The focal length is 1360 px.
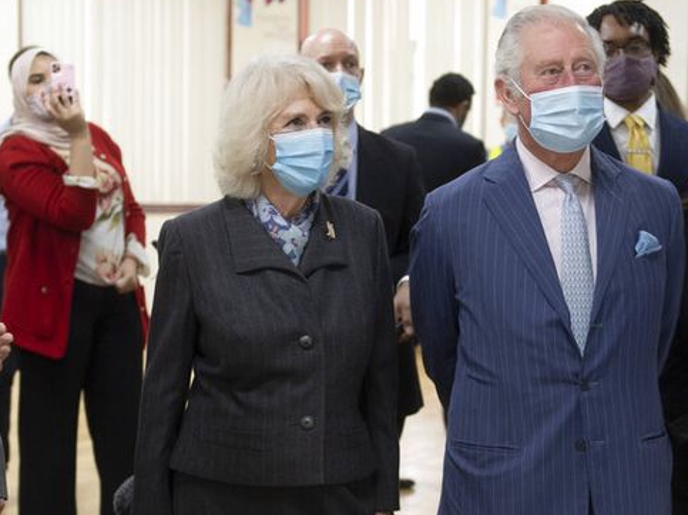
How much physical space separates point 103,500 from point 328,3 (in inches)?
244

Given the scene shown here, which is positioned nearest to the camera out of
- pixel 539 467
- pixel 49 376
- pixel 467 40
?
pixel 539 467

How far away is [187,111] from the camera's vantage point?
10243 millimetres

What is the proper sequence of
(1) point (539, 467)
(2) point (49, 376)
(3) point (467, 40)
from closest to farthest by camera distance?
(1) point (539, 467) < (2) point (49, 376) < (3) point (467, 40)

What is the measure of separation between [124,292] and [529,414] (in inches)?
87.0

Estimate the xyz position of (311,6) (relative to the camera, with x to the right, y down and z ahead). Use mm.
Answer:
(-241, -1842, 10047)

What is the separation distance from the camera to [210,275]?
7.92 feet

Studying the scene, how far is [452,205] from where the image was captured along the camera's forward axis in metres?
2.48

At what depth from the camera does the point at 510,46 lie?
2.54 metres

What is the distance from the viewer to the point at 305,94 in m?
2.52

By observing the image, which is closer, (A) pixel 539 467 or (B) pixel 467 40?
(A) pixel 539 467

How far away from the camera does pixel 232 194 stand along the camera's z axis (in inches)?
99.1

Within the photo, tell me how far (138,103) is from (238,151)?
25.9 feet

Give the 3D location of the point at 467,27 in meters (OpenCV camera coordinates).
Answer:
(0.86, -1.59, 9.52)

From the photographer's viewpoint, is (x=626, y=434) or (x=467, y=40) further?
(x=467, y=40)

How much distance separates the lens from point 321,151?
246cm

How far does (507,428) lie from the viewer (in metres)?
2.36

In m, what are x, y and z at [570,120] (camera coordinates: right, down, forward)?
(0.40, -0.24, 2.44)

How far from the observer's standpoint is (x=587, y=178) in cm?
250

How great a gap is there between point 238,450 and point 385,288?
0.42 metres

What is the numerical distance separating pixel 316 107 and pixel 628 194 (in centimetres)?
59

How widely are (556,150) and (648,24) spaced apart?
1.13 meters

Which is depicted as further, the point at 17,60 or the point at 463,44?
the point at 463,44
